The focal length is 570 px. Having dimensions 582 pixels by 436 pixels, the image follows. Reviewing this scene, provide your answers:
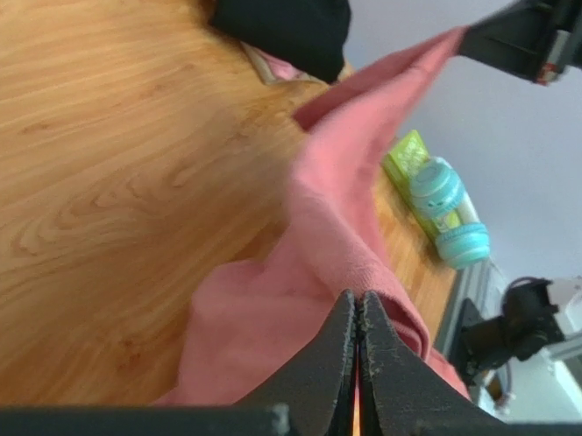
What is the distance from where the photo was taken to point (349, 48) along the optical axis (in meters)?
0.980

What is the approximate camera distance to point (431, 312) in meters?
0.784

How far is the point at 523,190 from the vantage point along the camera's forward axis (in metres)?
0.978

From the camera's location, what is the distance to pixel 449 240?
82.2 centimetres

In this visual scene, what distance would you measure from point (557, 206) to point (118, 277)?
31.79 inches

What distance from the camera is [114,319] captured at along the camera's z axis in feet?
1.348

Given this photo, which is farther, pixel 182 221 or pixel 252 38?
pixel 252 38

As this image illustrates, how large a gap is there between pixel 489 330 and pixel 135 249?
52.4 centimetres

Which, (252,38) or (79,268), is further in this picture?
(252,38)

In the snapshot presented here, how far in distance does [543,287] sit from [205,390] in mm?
519

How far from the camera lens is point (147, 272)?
452 mm

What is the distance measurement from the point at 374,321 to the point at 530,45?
0.452 meters

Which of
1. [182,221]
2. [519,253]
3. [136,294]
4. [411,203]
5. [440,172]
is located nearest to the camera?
[136,294]

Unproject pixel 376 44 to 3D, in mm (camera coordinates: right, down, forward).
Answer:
(147, -295, 962)

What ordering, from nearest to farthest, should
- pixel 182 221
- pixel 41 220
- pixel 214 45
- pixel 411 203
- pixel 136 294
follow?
pixel 41 220 → pixel 136 294 → pixel 182 221 → pixel 214 45 → pixel 411 203

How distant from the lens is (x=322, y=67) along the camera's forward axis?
0.723 meters

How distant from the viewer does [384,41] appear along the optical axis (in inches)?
37.64

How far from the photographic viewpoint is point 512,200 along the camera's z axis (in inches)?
39.08

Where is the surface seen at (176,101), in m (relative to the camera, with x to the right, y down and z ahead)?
(-0.109, -0.114, 0.575)

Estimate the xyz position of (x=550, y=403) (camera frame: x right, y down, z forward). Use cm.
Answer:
(46.3, 33.2, 95.9)

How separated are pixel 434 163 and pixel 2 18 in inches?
22.57

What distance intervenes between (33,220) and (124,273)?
0.071 m
